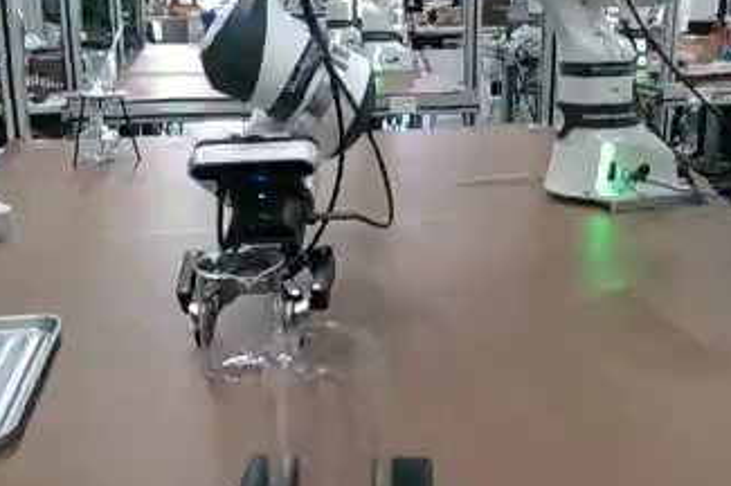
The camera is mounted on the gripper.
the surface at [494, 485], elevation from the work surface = 0 mm
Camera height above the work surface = 320 mm
